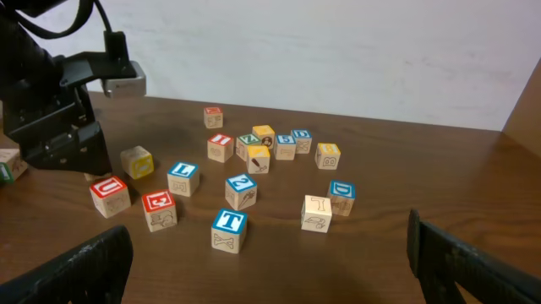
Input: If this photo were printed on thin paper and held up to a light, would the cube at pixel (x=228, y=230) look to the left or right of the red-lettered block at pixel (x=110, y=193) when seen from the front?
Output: right
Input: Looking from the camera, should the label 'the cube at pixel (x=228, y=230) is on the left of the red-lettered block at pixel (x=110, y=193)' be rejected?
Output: yes
